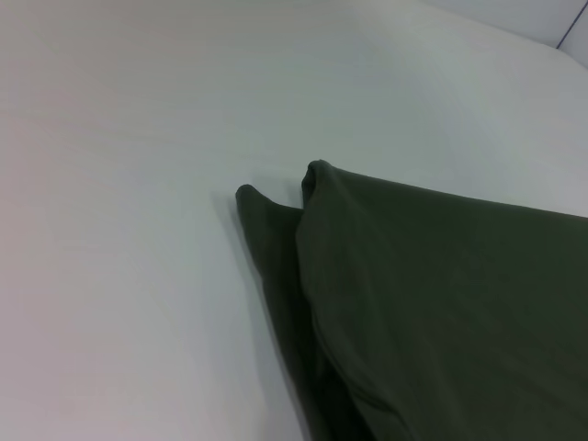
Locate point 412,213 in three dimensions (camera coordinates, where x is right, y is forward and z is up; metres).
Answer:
(0.082, 0.369, 0.007)

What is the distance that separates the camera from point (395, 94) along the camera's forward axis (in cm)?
58.0

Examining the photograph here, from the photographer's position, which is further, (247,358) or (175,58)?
(175,58)

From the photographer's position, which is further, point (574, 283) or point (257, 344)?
point (574, 283)

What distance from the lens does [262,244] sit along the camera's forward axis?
0.30m

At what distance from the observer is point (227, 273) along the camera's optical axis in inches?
11.07

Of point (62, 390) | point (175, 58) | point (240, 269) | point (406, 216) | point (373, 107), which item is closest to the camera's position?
point (62, 390)

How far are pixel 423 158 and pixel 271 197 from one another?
18.8cm

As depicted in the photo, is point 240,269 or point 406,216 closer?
point 240,269

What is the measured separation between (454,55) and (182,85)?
0.50m

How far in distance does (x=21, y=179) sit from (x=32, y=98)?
3.19 inches

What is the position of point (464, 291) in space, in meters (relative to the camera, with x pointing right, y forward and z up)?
(0.106, 0.339, -0.040)

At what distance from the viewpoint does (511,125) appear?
0.65 meters

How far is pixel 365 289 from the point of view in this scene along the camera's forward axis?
284 millimetres

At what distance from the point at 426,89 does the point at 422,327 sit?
410mm

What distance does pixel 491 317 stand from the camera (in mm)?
328

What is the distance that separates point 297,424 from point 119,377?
0.239ft

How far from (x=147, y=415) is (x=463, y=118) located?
499mm

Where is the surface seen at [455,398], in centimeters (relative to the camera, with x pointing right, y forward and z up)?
(7.8, 26.3, -8.1)

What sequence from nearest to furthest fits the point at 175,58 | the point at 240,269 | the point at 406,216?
the point at 240,269
the point at 406,216
the point at 175,58

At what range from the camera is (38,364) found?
20.8 cm

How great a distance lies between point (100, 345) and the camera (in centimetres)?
22.3

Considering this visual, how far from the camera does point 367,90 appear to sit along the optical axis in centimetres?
56.0
